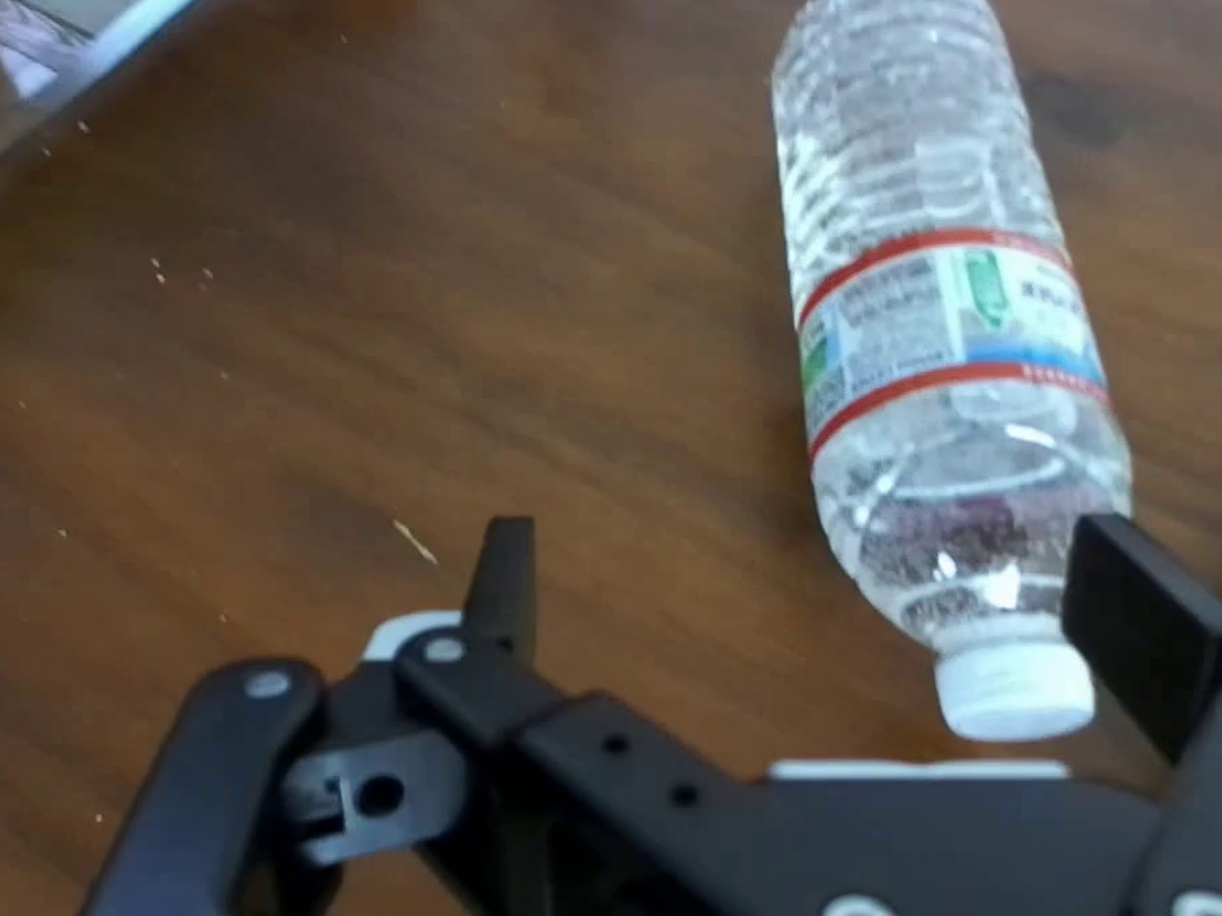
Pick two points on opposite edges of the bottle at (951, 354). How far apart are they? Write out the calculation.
Real size ~ 6.0 cm
Opposite edges: (804, 398), (1084, 315)
Size in the image = sqrt((1084 - 804)**2 + (398 - 315)**2) = 292 px
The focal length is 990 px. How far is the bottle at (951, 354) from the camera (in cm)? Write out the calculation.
Distance = focal length * real size / size in the image = 990 * 6.0 / 292 = 20.3 cm
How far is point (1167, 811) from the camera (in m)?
0.079
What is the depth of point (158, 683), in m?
0.220
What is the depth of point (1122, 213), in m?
0.307
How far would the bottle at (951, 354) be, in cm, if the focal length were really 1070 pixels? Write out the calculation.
Distance = focal length * real size / size in the image = 1070 * 6.0 / 292 = 22.0 cm
